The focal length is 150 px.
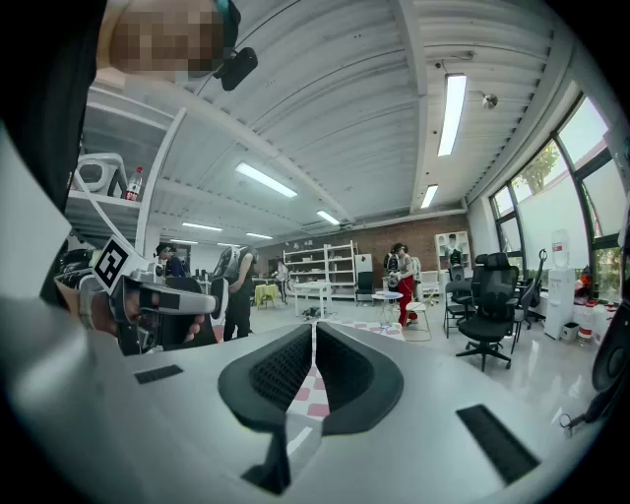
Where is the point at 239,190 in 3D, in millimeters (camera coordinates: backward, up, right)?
(-3020, 1360, -1673)

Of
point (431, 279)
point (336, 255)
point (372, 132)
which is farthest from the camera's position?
point (336, 255)

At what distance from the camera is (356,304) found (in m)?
4.26

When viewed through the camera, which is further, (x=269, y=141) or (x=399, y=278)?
(x=399, y=278)

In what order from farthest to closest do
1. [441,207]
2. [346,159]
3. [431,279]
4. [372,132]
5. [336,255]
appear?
[336,255] > [441,207] > [431,279] > [346,159] > [372,132]

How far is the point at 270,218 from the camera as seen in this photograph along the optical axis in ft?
15.36

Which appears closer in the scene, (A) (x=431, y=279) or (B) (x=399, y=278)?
(B) (x=399, y=278)

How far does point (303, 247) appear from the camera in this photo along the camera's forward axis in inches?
237.35

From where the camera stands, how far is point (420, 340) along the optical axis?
1.75 metres

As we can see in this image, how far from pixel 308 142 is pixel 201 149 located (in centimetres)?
160.7

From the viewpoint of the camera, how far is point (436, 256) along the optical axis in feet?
12.86

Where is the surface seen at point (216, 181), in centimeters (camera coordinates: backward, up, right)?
(-252.8, 139.6, -197.4)

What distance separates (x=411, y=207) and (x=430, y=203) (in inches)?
29.64

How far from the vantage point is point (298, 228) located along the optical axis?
563.8 centimetres

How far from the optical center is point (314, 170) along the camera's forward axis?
2564 mm

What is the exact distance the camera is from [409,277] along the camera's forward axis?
2.44 meters

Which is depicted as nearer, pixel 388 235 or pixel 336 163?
pixel 336 163

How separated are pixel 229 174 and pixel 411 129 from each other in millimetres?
3073

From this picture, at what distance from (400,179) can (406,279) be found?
209.4 centimetres

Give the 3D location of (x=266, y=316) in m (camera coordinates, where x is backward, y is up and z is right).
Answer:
(-3.609, -1.728, -1.245)

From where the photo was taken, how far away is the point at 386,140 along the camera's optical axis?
5.772ft

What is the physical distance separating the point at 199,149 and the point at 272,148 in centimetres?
111.4

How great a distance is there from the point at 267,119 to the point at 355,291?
4.37m
